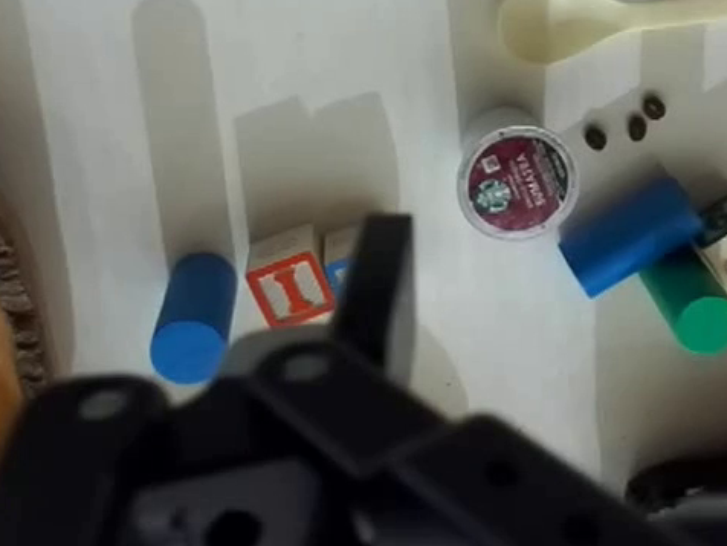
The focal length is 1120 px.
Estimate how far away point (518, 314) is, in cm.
51.8
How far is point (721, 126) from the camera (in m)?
0.50
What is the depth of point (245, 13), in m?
0.45
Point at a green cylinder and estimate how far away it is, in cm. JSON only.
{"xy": [700, 312], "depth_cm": 46.2}
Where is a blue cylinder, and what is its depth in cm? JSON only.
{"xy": [619, 243], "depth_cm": 48.4}
